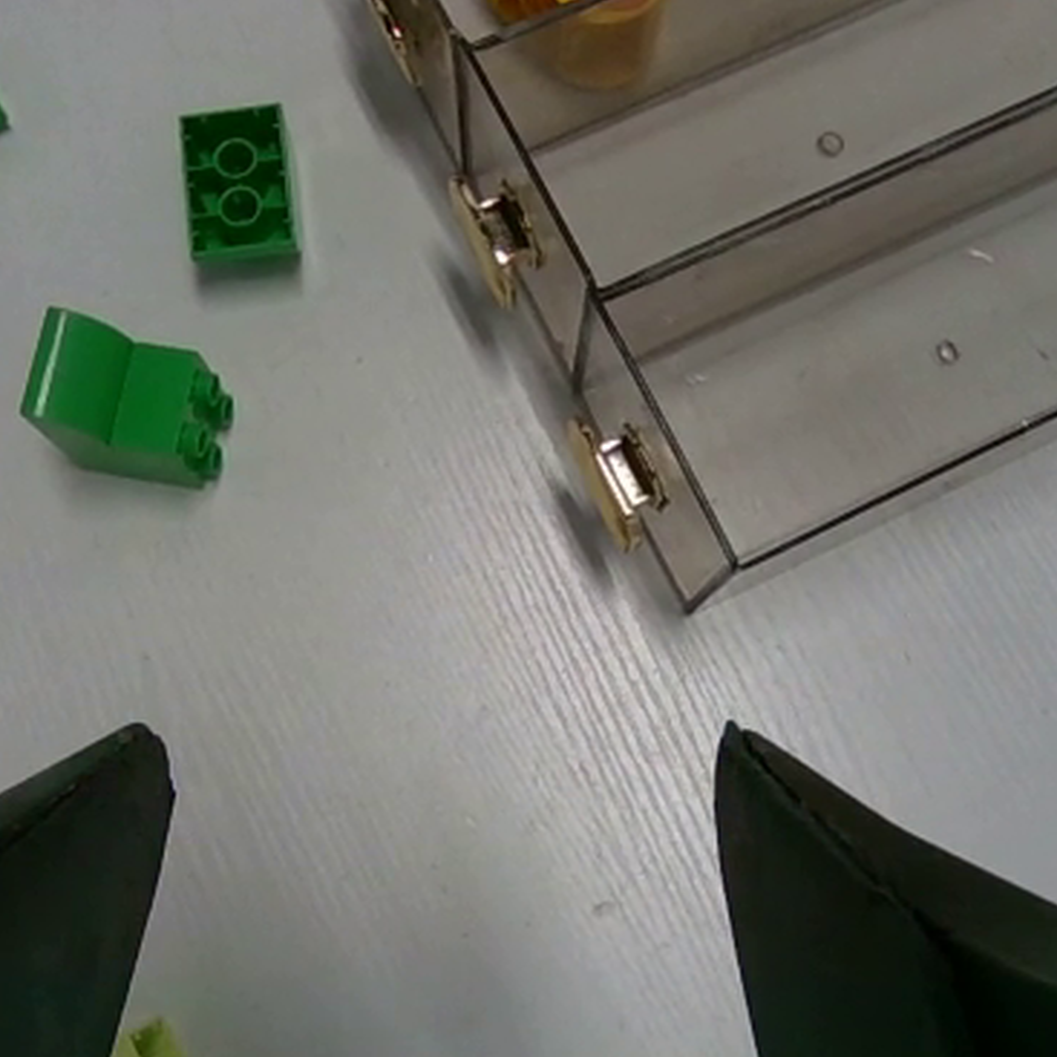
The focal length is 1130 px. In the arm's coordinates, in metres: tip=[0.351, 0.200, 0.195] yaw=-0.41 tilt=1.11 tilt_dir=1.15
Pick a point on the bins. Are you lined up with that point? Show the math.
Bins: pixel (920, 211)
Spot straight below the gripper: (458, 826)
Offset right in the image ≈ 0.135 m
Offset up in the image ≈ 0.179 m
Image right, in the arm's axes = (cos(yaw), sin(yaw)) = (cos(-0.41), sin(-0.41)) = (0.917, -0.399)
Image up, in the arm's axes = (-sin(yaw), cos(yaw)) = (0.399, 0.917)
Move = offset right × image right + offset up × image up = 0.135 × (0.917, -0.399) + 0.179 × (0.399, 0.917) = (0.195, 0.110) m
Goal = tip + move = (0.351, 0.200) + (0.195, 0.110) = (0.546, 0.310) m
Distance to move = √(0.195² + 0.110²) = 0.224 m
Lined up (within 0.02 m)? 0.224 ≥ 0.02, so no
